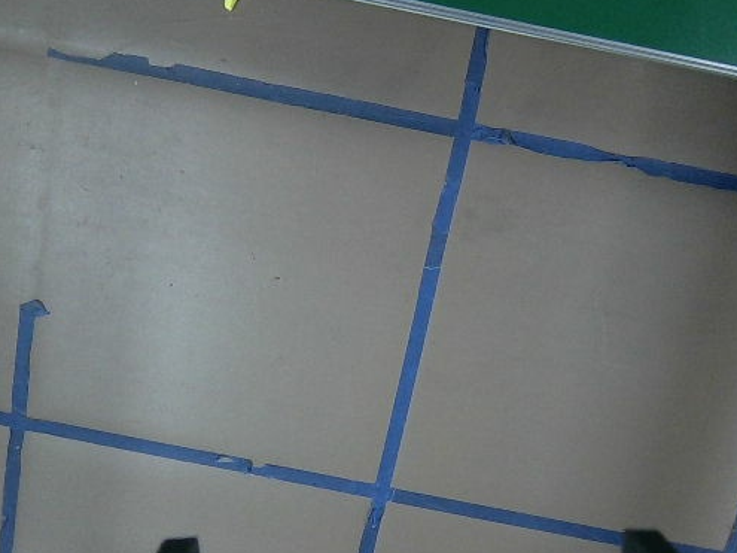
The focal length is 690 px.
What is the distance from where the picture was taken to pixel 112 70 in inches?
16.32

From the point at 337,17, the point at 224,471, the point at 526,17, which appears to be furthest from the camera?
the point at 224,471

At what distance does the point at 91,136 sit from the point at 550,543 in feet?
1.320

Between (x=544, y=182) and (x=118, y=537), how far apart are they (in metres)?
0.374

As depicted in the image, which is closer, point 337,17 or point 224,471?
point 337,17

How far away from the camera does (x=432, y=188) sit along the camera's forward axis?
42.6cm

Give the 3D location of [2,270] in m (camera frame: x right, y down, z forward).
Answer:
(-0.235, -0.004, 0.438)

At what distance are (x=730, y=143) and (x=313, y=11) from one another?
0.857ft

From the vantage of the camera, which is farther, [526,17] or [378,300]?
[378,300]

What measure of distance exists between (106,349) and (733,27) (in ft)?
1.311

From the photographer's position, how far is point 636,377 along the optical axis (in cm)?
44.8

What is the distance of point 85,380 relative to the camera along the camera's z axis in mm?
452

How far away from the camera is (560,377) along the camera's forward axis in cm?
44.8

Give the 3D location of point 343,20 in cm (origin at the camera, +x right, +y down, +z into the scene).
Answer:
(-1.5, -15.0, 40.8)

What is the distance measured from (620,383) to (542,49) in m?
0.215

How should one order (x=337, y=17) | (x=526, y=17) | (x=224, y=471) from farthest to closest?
(x=224, y=471)
(x=337, y=17)
(x=526, y=17)

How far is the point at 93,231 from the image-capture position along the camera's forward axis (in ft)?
1.420

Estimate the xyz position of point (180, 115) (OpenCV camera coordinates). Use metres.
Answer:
(-0.114, -0.097, 0.419)

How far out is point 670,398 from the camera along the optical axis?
1.477ft

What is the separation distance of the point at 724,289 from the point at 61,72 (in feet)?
1.408

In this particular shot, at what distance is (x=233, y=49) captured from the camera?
0.412 meters

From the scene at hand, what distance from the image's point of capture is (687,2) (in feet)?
1.086
